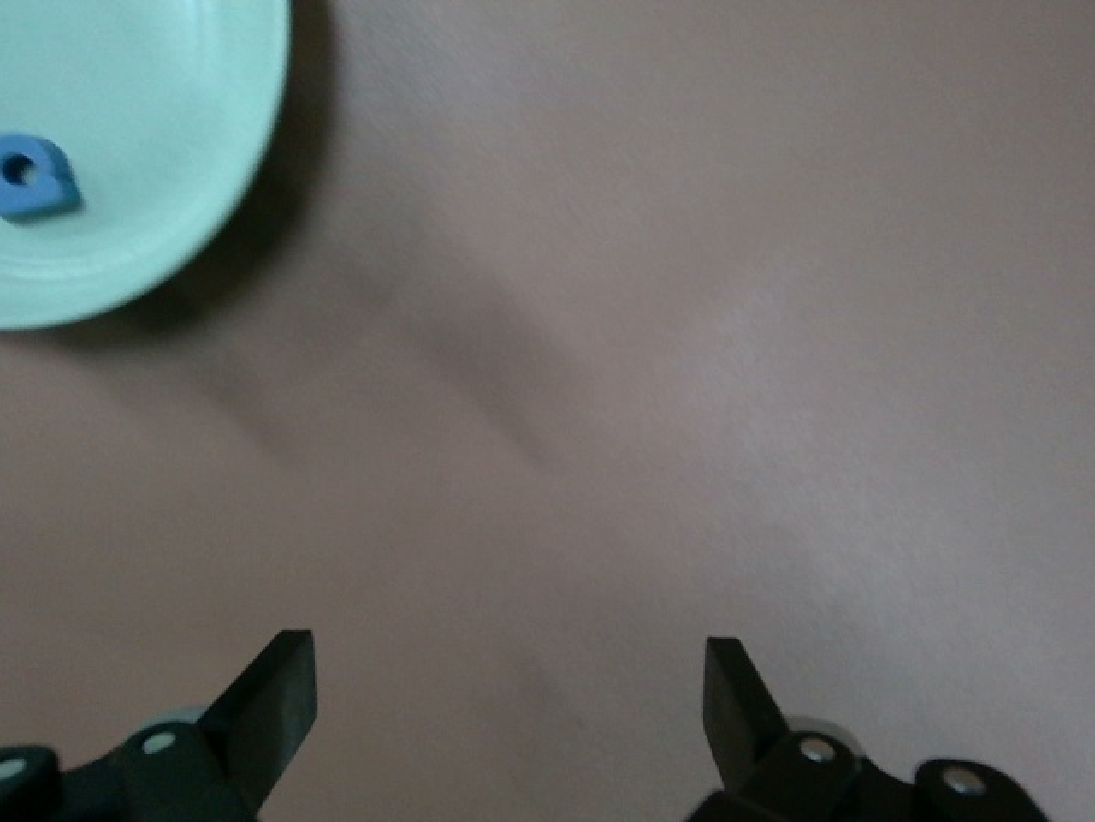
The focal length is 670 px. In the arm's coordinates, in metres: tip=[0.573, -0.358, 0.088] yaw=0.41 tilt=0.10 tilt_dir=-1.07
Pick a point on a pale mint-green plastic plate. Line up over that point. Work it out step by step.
Pale mint-green plastic plate: pixel (158, 93)
Spot straight below the gripper: (523, 533)
Gap right in the image ≈ -0.118 m
Gap up in the image ≈ 0.160 m
Image right, in the arm's axes = (cos(yaw), sin(yaw)) = (cos(0.41), sin(0.41)) = (0.917, 0.399)
Image up, in the arm's axes = (-sin(yaw), cos(yaw)) = (-0.399, 0.917)
Move = gap right × image right + gap up × image up = -0.118 × (0.917, 0.399) + 0.160 × (-0.399, 0.917) = (-0.172, 0.100) m
Goal = tip + move = (0.573, -0.358) + (-0.172, 0.100) = (0.401, -0.258) m
Distance to move = √((-0.172)² + 0.100²) = 0.199 m
Lined up before the move (within 0.02 m)? 0.199 ≥ 0.02, so no
